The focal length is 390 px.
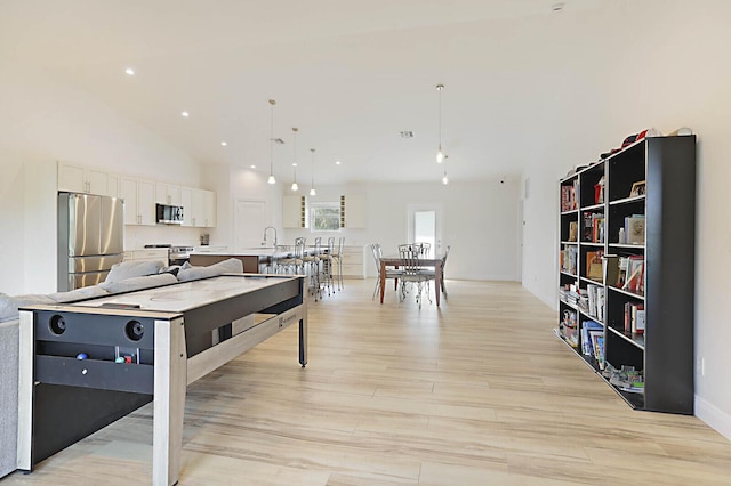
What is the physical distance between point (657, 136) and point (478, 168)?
19.8 feet

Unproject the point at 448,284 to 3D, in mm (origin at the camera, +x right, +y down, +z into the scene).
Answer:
(1851, 932, 8641)

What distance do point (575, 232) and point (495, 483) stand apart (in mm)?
2954

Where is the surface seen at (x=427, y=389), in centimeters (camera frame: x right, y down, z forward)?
(44, 105, 275)

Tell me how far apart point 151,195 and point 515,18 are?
6380mm

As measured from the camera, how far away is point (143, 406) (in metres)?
2.47

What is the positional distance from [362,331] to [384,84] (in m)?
3.16

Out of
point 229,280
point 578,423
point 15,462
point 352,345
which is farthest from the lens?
point 352,345

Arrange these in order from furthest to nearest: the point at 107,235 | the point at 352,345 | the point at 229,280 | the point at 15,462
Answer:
the point at 107,235, the point at 352,345, the point at 229,280, the point at 15,462

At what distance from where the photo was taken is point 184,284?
9.14 feet

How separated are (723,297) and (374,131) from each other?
5300 millimetres

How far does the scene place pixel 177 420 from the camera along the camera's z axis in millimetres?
1670

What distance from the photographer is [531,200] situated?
715cm

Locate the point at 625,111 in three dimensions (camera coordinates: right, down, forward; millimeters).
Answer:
(2254, -1144, 3354)

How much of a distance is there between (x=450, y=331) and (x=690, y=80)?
9.92 feet

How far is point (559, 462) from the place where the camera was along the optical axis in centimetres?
186

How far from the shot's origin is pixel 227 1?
134 inches

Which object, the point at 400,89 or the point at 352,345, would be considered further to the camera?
the point at 400,89

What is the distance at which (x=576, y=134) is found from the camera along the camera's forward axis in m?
4.62

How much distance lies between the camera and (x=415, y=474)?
177cm

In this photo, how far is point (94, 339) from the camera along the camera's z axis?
1.74 m

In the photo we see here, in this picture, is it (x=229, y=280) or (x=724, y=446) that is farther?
(x=229, y=280)

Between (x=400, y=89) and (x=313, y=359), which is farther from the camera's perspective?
(x=400, y=89)
